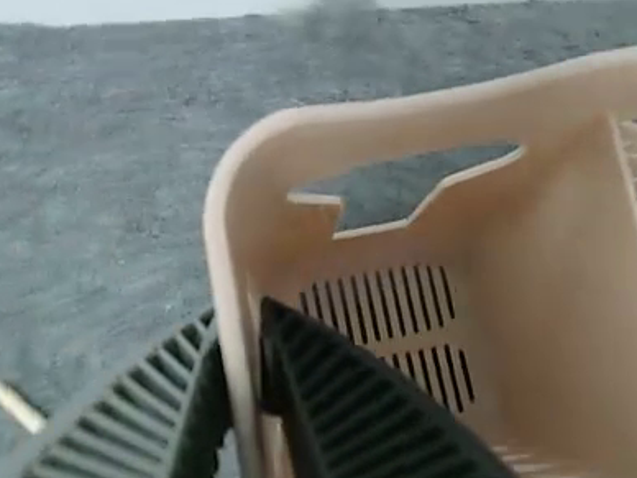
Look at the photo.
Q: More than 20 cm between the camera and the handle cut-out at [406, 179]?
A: Yes
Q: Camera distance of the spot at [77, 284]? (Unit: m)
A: Depth: 0.266 m.
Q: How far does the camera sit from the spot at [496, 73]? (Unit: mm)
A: Close to 300 mm.
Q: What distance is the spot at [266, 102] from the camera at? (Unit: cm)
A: 29.1 cm or so.
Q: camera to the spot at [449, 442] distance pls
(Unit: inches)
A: I'd estimate 3.5 in.
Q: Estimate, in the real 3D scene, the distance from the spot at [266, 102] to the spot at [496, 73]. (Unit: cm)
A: Straight line: 9.5 cm.
